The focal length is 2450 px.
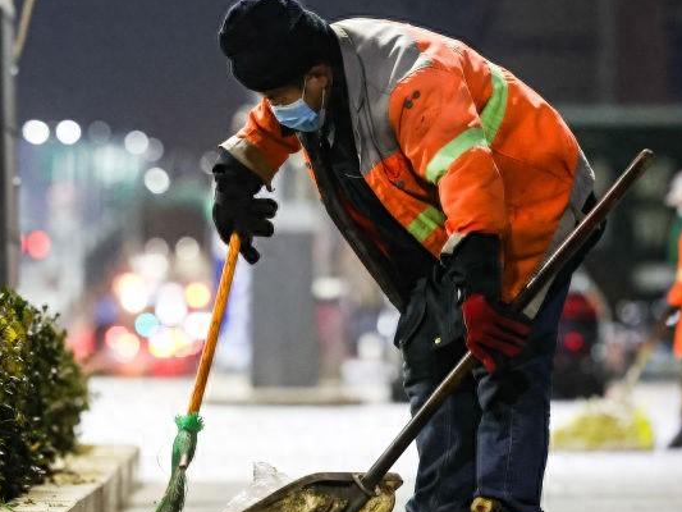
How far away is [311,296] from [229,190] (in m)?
14.6

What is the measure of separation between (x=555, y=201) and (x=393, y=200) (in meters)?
0.47

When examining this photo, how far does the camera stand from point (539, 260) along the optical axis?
713cm

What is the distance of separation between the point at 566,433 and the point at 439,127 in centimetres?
799

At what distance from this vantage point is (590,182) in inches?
289

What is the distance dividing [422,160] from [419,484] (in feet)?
3.51

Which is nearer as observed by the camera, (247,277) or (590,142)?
(247,277)

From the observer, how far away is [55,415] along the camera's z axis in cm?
923

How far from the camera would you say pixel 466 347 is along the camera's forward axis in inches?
284

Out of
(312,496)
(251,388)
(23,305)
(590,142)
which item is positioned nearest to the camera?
(312,496)

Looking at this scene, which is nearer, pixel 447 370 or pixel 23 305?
pixel 447 370

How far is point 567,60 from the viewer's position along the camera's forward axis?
239 ft

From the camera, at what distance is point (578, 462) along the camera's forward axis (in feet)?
43.8

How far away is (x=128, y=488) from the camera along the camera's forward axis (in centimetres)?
1077

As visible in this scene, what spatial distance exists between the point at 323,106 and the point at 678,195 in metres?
8.22

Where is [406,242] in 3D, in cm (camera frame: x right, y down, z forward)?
(19, -4, 729)

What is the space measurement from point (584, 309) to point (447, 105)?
15.4m

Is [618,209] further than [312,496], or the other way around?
[618,209]

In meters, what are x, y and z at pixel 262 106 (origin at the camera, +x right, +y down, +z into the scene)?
(-0.24, -0.46, 7.58)

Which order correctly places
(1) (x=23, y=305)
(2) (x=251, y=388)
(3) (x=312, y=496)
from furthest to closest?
(2) (x=251, y=388) > (1) (x=23, y=305) > (3) (x=312, y=496)

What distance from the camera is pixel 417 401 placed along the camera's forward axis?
7352mm

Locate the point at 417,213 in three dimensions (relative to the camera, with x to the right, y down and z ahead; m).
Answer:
(0.22, -0.12, 7.14)

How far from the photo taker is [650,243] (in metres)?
41.3
